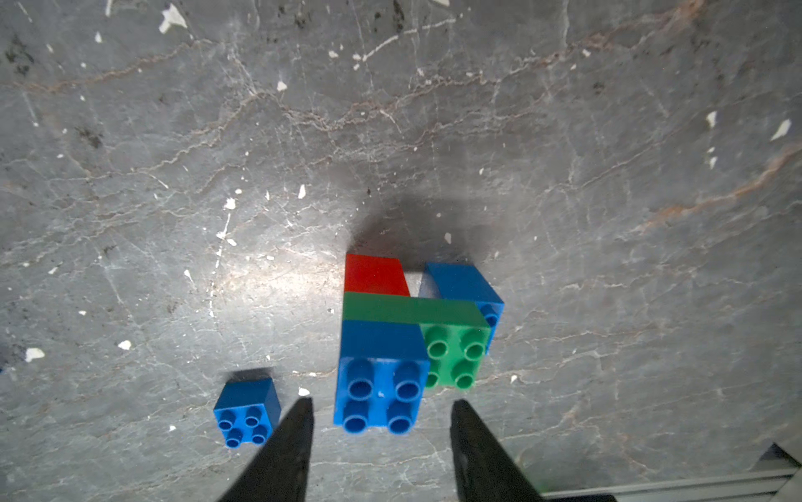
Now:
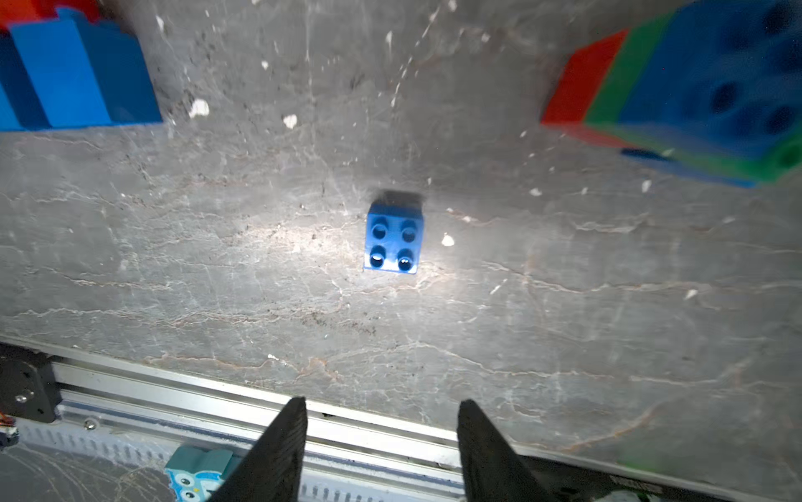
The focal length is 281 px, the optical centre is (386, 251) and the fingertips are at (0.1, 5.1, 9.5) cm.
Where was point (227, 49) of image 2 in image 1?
[41, 308]
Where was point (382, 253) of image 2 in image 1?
[238, 436]
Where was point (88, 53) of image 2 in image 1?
out of view
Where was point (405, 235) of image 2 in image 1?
[248, 421]
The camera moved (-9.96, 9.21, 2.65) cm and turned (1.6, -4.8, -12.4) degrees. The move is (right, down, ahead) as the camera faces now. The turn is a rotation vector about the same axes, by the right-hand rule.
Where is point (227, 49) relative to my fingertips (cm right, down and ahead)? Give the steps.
In image 1: (41, 308)
Lens distortion: small, but non-square pixels can throw off triangulation
Depth ~ 14.7 cm
Right of the camera ~ -8.3 cm
Down from the camera ~ -9.9 cm
Offset = (right, down, depth) - fingertips = (-8.3, -9.9, 14.7) - (0.1, 5.1, 9.5) = (-8.4, -15.0, 5.2) cm
Between the fingers? no
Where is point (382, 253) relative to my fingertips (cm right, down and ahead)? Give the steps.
In image 1: (238, 436)
Lens distortion: small
Corrected for the turn = (238, 436) rotated by (-1.6, 4.8, 12.4) degrees = (229, 406)
Parallax in x = 229 - 382 = -153 px
Pixels from centre = 229 - 386 = -157 px
Depth = (focal length * move right - pixels from centre * move ahead) / parallax = (281 * (-9.96) - (-157) * 2.65) / (-153) = (-2798.76 - (-416.05)) / (-153) = -2382.71 / (-153) = 15.6 cm
Right of the camera = (x - centre x) * depth / focal length = (382 - 386) * 15.6 / 281 = -0.2 cm
Down from the camera = (y - centre y) * depth / focal length = (253 - 251) * 15.6 / 281 = 0.1 cm
Offset = (right, down, depth) - fingertips = (-0.2, 0.1, 15.6) - (0.1, 5.1, 9.5) = (-0.3, -5.0, 6.1) cm
Between the fingers? no
